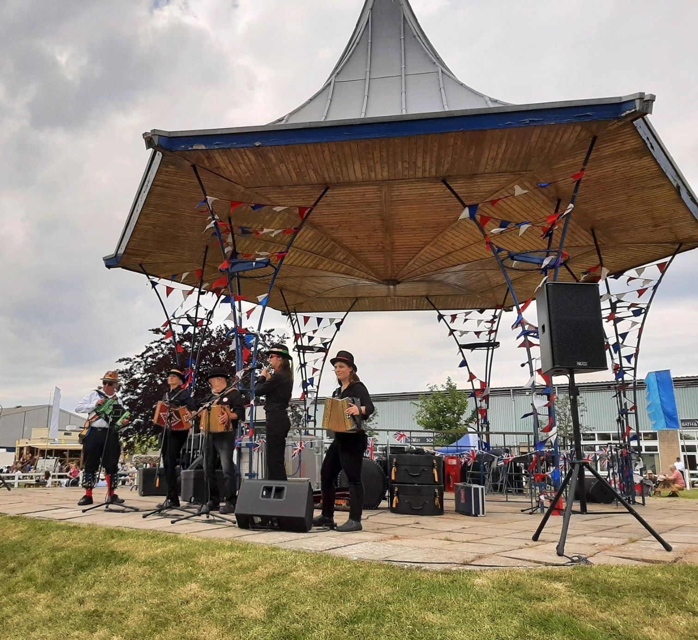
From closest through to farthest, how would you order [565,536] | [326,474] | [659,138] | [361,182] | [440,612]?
[440,612], [565,536], [326,474], [659,138], [361,182]

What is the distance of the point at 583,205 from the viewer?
934 cm

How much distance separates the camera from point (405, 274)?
1398 cm

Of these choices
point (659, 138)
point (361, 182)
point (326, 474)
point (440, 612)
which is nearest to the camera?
point (440, 612)

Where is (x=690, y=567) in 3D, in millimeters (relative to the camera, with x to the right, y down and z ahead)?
(2253, 1632, 3631)

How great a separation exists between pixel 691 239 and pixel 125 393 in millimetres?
16839

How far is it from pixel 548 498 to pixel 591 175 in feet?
15.6

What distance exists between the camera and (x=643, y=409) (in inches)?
1217

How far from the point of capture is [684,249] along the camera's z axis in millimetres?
10727

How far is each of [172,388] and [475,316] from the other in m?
9.52

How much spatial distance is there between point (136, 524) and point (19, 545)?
110cm

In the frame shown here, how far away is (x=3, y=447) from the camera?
6750cm

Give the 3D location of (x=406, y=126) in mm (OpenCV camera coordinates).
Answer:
(719, -2417, 6863)

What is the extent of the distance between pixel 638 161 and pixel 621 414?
460 cm

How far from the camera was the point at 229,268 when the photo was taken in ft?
27.6

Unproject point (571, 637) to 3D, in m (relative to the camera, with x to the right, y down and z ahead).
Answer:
(1.03, 1.46, 2.54)

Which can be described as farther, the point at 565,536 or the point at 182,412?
the point at 182,412

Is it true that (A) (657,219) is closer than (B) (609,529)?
No

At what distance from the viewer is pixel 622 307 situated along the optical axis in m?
10.7

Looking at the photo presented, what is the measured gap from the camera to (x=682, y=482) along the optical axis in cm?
1586

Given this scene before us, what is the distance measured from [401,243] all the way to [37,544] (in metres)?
8.64

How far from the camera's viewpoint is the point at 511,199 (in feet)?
30.5
